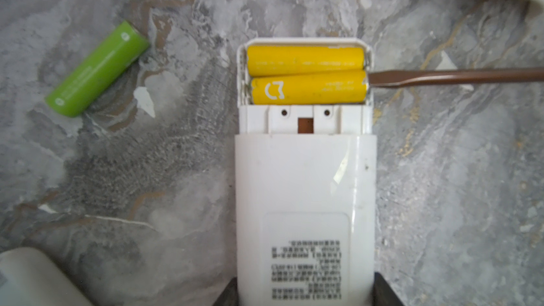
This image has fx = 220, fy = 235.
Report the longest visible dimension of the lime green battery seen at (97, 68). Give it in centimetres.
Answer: 4.3
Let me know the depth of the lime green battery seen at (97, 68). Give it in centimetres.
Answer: 8.4
